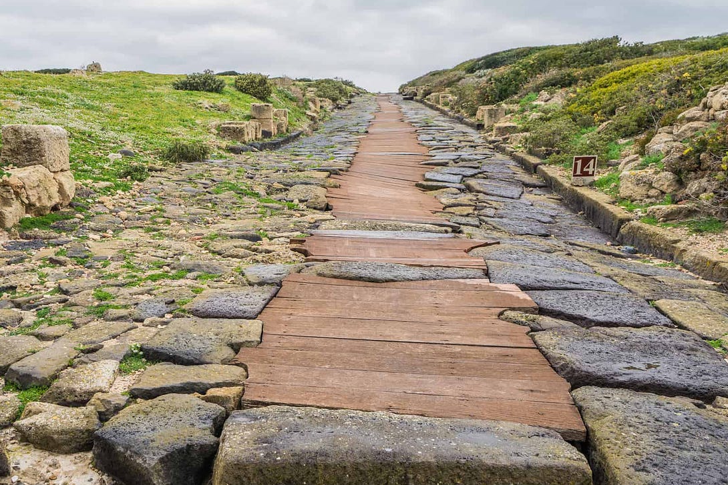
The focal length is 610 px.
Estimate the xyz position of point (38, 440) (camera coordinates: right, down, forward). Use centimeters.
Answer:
(-133, 81, 235)

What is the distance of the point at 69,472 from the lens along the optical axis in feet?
7.38

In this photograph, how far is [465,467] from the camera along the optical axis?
7.02ft

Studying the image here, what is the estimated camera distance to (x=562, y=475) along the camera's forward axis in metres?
2.16

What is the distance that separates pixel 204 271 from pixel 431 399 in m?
2.59

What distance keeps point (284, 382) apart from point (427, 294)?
64.2 inches

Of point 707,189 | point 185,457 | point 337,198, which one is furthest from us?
point 337,198

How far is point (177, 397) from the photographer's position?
2585mm

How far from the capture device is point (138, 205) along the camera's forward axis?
7.07 metres

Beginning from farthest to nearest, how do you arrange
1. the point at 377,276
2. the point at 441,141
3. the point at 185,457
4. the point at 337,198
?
the point at 441,141
the point at 337,198
the point at 377,276
the point at 185,457

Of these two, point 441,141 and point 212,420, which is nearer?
point 212,420

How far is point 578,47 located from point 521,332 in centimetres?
2360

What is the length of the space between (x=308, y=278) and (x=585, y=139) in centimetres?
892

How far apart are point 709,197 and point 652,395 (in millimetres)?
4690

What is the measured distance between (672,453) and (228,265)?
11.4 feet

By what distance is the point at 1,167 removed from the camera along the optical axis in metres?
6.42

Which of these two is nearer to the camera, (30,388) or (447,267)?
(30,388)

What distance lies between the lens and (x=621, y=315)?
394 cm

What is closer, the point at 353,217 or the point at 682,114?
the point at 353,217

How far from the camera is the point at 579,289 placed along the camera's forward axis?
446 centimetres

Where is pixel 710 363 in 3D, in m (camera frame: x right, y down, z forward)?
(1.79, 0.63, 3.24)

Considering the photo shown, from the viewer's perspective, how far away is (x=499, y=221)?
7.35 m

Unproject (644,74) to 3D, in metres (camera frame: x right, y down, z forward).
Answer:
(6.49, -3.90, 14.82)
